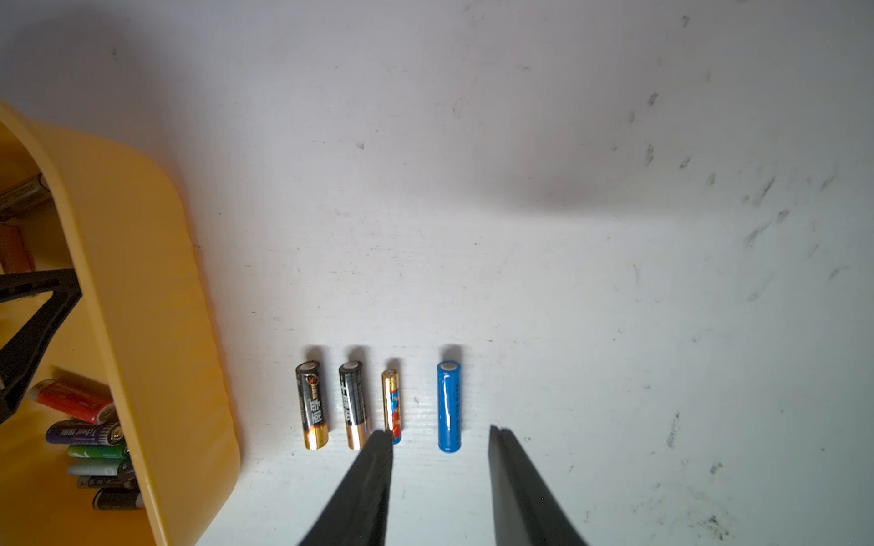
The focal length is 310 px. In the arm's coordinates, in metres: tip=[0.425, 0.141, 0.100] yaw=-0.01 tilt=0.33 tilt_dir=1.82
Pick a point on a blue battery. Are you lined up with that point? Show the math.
Blue battery: pixel (447, 368)
Spot straight below the gripper: (450, 341)
Offset right in the image ≈ 0.000 m
Offset up in the image ≈ -0.011 m
Image right, in the arm's axes = (cos(yaw), sin(yaw)) = (cos(-0.01), sin(-0.01)) = (1.000, -0.010)
Image up, in the arm's axes = (-sin(yaw), cos(yaw)) = (0.010, 1.000)
Move = offset right × image right + offset up × image up = 0.000 × (1.000, -0.010) + (-0.011) × (0.010, 1.000) = (0.000, -0.011) m
Goal = tip + move = (0.425, 0.141) + (0.000, -0.011) = (0.425, 0.130) m
Distance to move = √(0.000² + (-0.011)²) = 0.011 m
Lined up (within 0.02 m)? 0.011 < 0.02, so yes
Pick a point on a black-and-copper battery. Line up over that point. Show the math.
Black-and-copper battery: pixel (314, 417)
Spot straight below the gripper: (450, 341)
Offset right in the image ≈ -0.080 m
Offset up in the image ≈ -0.043 m
Image right, in the arm's axes = (cos(yaw), sin(yaw)) = (cos(-0.01), sin(-0.01)) = (1.000, -0.010)
Image up, in the arm's axes = (-sin(yaw), cos(yaw)) = (0.010, 1.000)
Move = offset right × image right + offset up × image up = -0.080 × (1.000, -0.010) + (-0.043) × (0.010, 1.000) = (-0.080, -0.042) m
Goal = tip + move = (0.425, 0.141) + (-0.080, -0.042) = (0.345, 0.099) m
Distance to move = √((-0.080)² + (-0.042)²) = 0.090 m
Lined up to begin with (within 0.02 m)? 0.090 ≥ 0.02, so no
